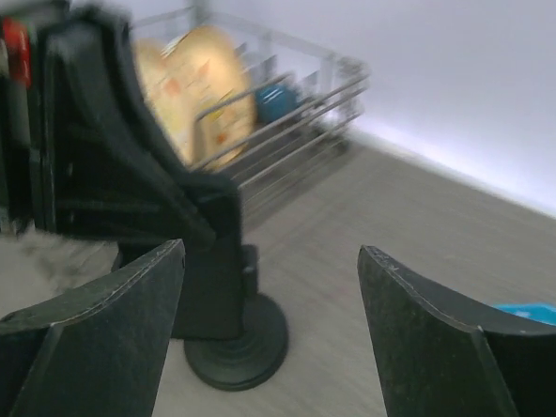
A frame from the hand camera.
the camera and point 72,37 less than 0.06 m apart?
No
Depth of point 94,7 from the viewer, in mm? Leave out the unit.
158
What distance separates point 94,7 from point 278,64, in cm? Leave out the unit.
63.7
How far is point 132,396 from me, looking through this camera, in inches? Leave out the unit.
3.9
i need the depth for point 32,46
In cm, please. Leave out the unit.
12.7
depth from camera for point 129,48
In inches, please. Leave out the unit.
6.8
